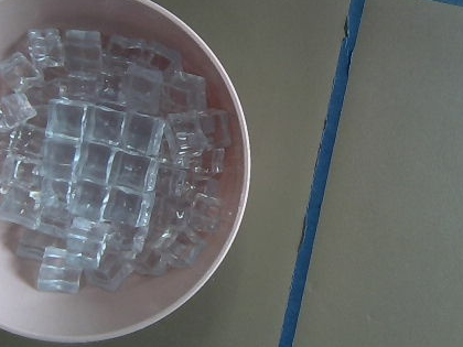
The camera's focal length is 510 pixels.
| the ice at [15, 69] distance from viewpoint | 32.9 cm |
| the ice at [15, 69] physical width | 2.1 cm |
